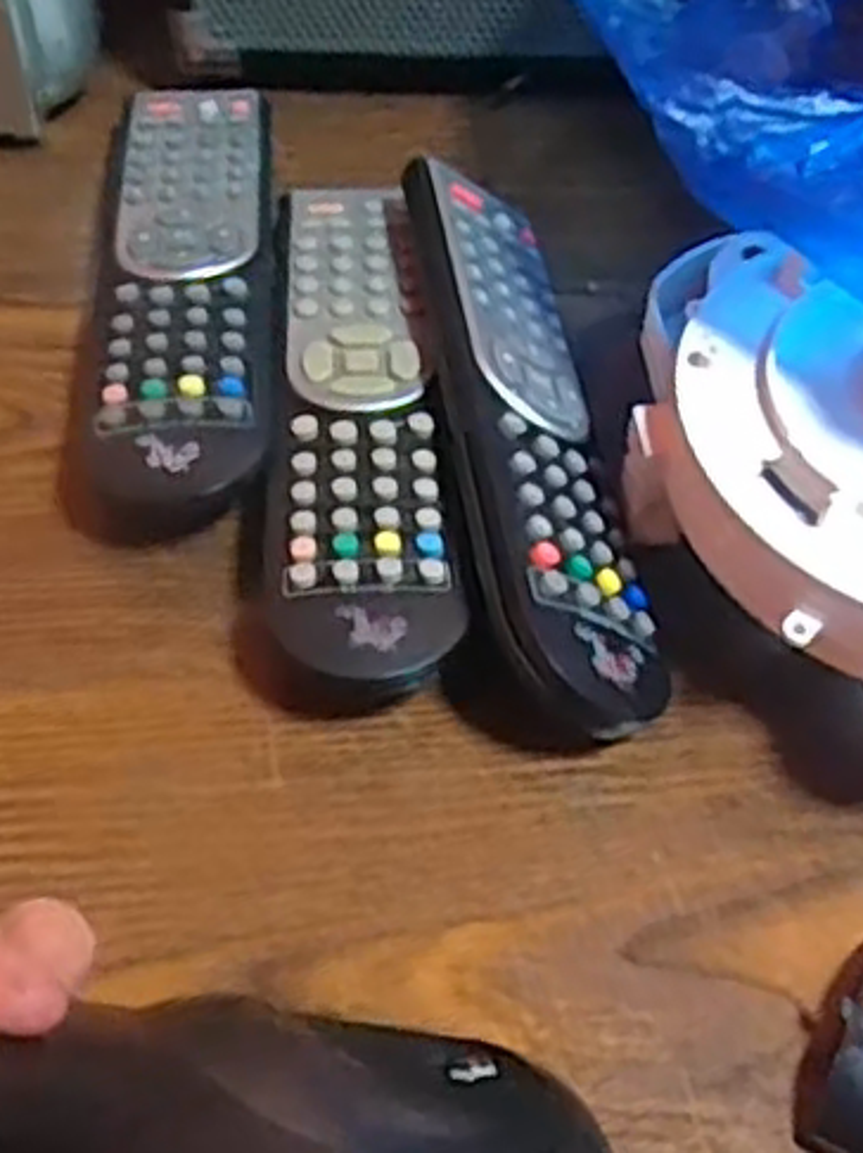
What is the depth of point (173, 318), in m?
0.403
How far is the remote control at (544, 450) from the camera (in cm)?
37.2
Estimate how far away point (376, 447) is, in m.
0.367
